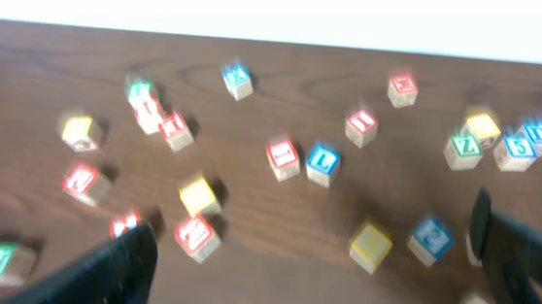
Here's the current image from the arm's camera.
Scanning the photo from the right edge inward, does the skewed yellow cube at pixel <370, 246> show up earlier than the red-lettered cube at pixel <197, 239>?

yes

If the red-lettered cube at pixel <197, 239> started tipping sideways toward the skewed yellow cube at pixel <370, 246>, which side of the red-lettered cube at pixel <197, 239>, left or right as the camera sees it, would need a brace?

right

